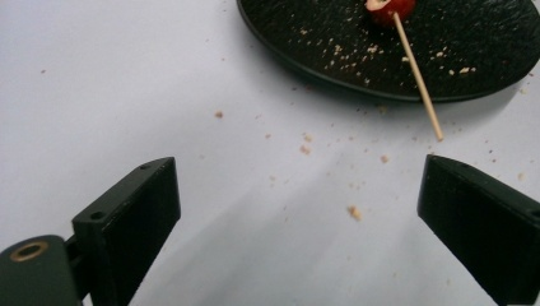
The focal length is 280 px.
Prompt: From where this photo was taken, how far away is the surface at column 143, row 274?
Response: Roughly 7.4cm

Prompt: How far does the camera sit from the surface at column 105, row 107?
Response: Roughly 16.4cm

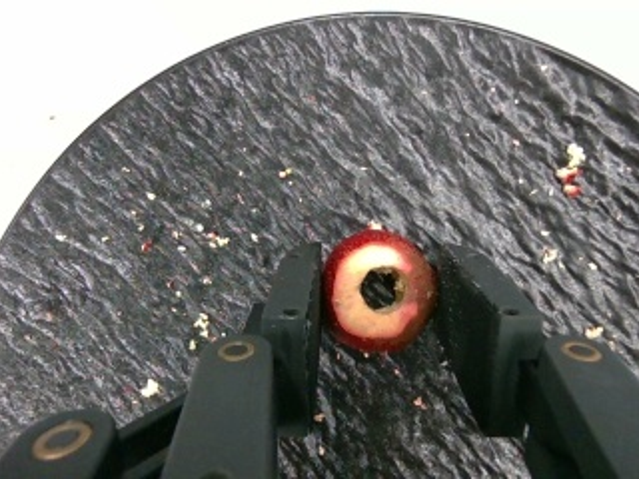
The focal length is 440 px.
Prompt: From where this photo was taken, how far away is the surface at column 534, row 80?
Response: Roughly 10.4cm

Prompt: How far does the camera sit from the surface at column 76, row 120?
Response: Roughly 14.3cm

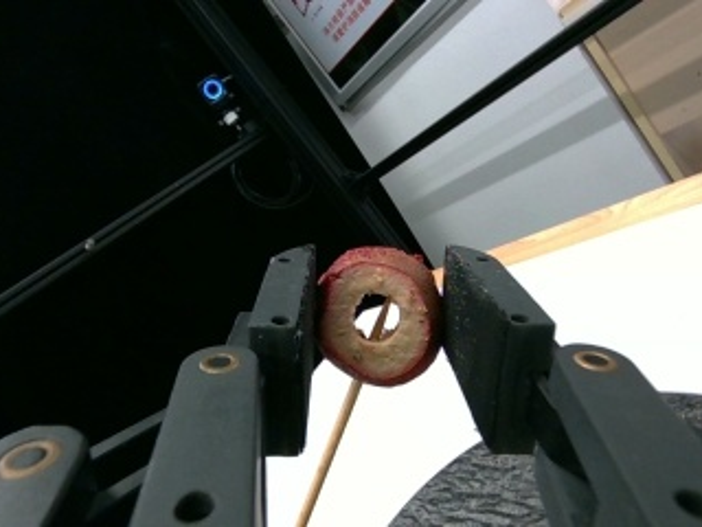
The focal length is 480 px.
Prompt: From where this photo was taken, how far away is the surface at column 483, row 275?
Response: Roughly 9.0cm

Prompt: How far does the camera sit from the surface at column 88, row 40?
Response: Roughly 131.4cm

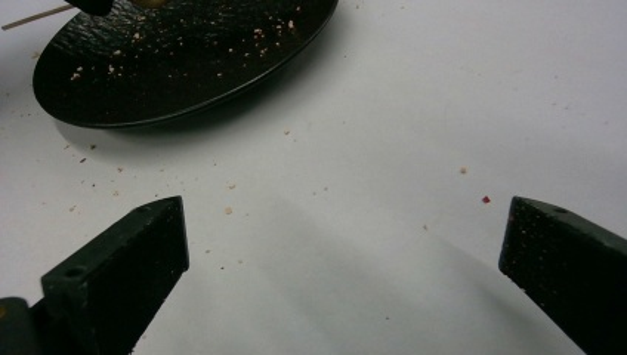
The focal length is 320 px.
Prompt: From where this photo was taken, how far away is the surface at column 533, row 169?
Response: Roughly 12.8cm

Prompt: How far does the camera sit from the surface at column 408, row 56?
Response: Roughly 18.3cm

